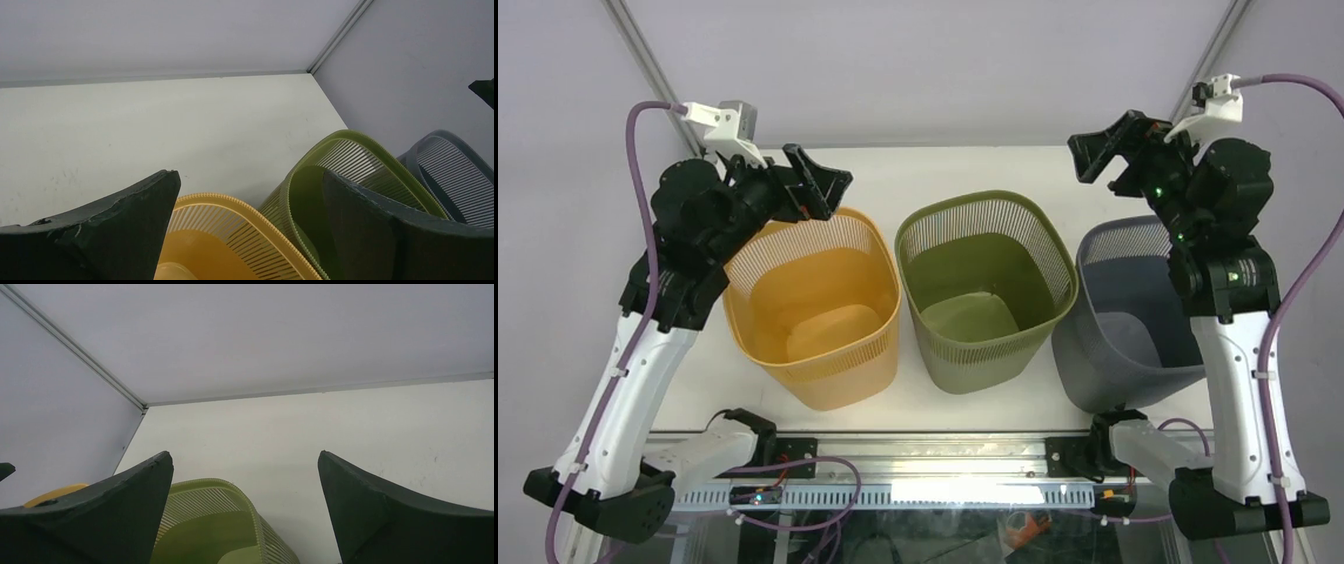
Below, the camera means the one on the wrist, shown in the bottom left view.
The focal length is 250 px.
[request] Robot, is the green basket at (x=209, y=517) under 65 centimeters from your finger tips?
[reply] Yes
